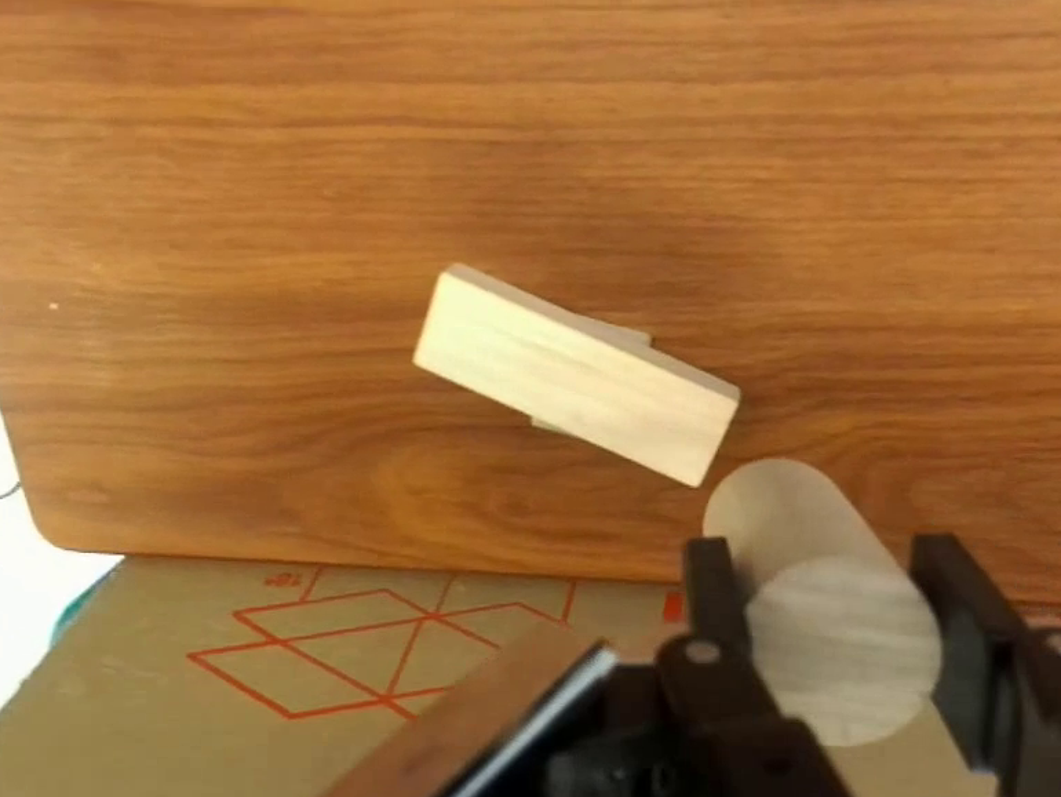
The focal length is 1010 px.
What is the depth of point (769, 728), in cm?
10.2
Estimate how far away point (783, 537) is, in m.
0.17
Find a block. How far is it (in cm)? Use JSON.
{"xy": [507, 345], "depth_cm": 28.4}
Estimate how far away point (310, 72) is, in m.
0.30
